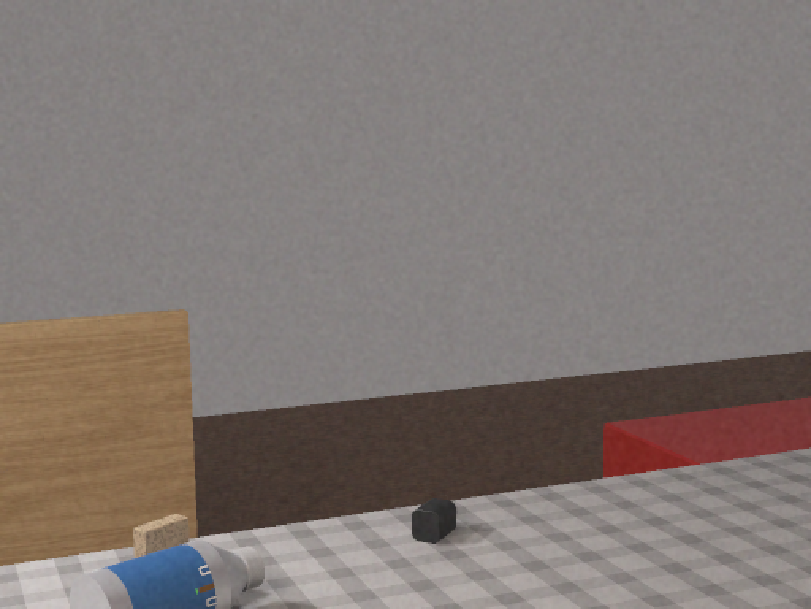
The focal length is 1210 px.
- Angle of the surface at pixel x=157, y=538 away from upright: 1°
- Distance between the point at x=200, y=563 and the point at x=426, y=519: 24.0 centimeters
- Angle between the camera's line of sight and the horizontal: 9°
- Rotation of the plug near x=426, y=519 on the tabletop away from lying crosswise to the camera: 64°
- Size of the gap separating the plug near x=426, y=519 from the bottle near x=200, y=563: 17.5 centimeters
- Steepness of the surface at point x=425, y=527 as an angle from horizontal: 90°
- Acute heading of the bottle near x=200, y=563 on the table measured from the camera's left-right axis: 44°
